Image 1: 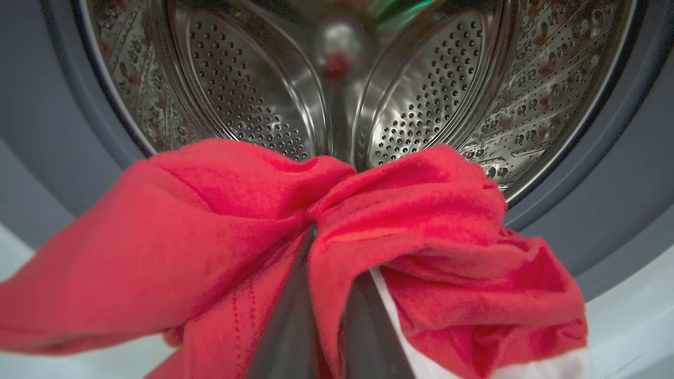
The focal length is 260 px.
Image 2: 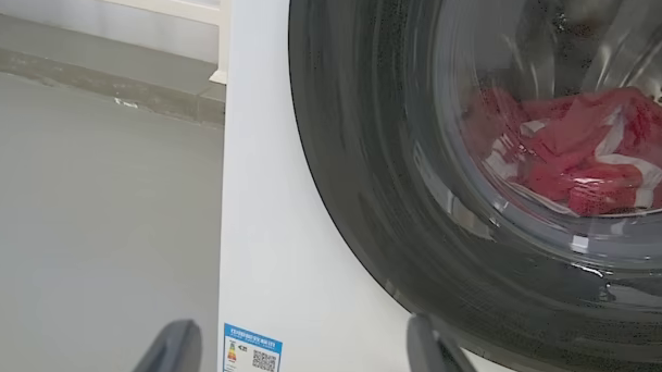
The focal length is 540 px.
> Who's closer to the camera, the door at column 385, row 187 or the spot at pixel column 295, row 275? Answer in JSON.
{"estimate": "door at column 385, row 187"}
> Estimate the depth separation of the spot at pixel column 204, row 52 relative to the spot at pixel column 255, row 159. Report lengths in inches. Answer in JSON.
{"estimate_in": 30.7}
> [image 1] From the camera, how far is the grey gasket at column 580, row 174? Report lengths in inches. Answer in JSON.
{"estimate_in": 5.7}
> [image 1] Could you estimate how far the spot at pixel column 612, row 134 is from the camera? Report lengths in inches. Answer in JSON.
{"estimate_in": 5.3}
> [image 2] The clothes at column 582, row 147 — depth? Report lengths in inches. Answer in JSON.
{"estimate_in": 17.9}
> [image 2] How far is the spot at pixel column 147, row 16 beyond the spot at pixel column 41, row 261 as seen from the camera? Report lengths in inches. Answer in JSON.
{"estimate_in": 16.3}
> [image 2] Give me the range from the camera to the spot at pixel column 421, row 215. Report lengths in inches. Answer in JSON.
{"estimate_in": 15.3}
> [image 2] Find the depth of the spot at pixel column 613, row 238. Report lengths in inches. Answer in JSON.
{"estimate_in": 16.6}
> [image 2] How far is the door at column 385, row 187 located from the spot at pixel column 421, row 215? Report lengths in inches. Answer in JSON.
{"estimate_in": 1.4}
